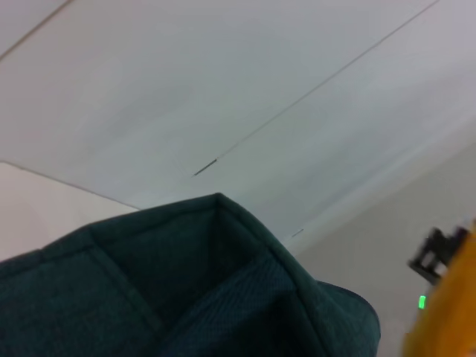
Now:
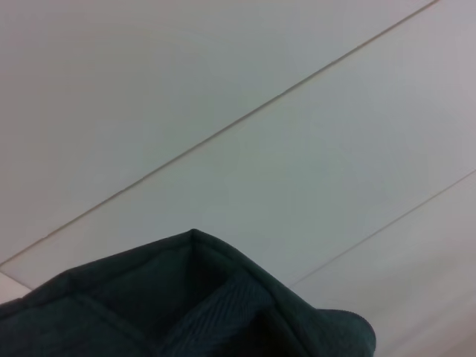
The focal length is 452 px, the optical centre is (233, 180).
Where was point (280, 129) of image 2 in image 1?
out of view
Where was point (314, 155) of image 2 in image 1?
out of view
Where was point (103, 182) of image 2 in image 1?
[13, 16]
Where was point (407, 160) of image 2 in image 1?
out of view
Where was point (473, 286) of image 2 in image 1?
[463, 106]
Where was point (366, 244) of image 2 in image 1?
[349, 70]
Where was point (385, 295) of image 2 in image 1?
[370, 123]
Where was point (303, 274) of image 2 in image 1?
[280, 109]
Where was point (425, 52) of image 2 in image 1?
out of view
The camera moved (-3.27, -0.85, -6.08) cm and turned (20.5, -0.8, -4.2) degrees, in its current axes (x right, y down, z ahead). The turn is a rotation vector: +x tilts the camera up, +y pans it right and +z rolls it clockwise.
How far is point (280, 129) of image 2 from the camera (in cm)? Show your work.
Match in image 1: out of view, so can't triangulate
Estimated depth ≈ 48.2 cm
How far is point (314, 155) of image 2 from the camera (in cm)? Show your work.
Match in image 1: out of view, so can't triangulate
Estimated depth ≈ 53.4 cm
